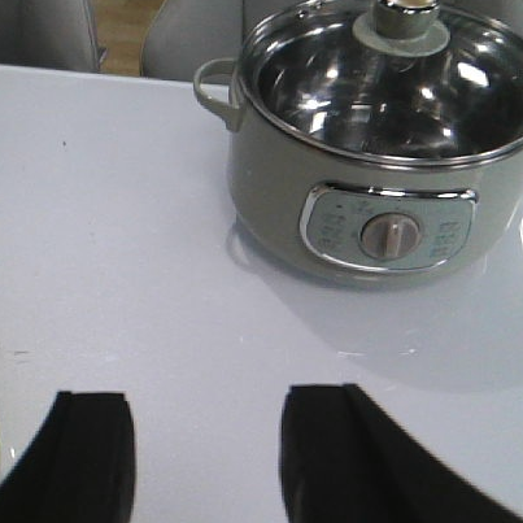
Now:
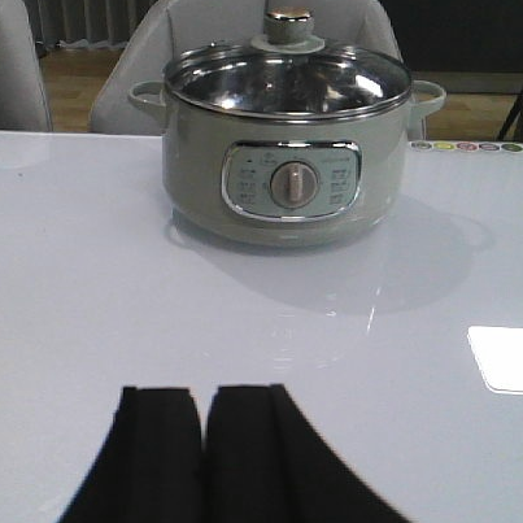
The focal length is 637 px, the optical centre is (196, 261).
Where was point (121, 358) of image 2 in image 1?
[176, 438]
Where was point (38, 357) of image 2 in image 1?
hidden
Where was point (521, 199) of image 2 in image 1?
out of view
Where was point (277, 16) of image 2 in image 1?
[390, 2]
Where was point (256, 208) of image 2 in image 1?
[340, 254]
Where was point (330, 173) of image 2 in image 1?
[437, 225]
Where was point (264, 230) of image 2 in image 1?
[345, 272]
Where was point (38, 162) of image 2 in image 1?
[84, 123]
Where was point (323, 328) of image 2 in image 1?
[406, 412]
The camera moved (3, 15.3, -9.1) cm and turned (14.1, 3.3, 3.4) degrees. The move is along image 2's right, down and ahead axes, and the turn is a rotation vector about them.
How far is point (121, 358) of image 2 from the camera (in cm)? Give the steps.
Match in image 1: (176, 438)
Lens distortion: small
Corrected for the turn = (176, 438) rotated by (-14.1, -3.3, -3.4) degrees = (152, 626)
Shift in y = 626 - 358 = 268 px
Pixels from centre = 626 - 261 = 365 px
Depth = (focal length · move down - pixels from centre · move ahead) / shift = (637 · 15.3 - 365 · (-9.1)) / 268 = (9746.1 - (-3321.5)) / 268 = 13067.6 / 268 = 48.8 cm
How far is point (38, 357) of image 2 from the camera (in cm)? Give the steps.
Match in image 1: hidden, so can't triangulate
Estimated depth ≈ 49.0 cm
